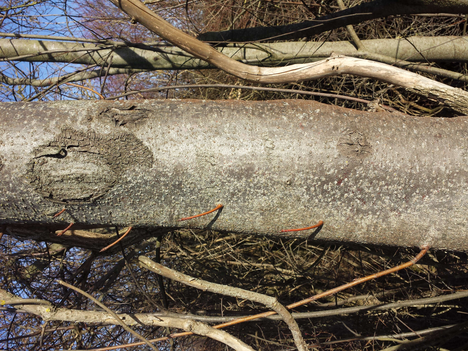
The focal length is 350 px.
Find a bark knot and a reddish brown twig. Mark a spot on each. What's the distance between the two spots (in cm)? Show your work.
Bark knot: at (84, 164), depth ~ 36.1 cm
Reddish brown twig: at (202, 214), depth ~ 37.9 cm
Difference in the image plane ~ 13.2 cm
Depth difference = 37.9 - 36.1 = 1.8 cm
Distance = sqrt(difference in the image plane**2 + depth difference**2) = sqrt(13.2**2 + 1.8**2) = 13.3 cm
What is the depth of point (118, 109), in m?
0.376
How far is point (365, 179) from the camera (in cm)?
36.2
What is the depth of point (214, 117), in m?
0.368
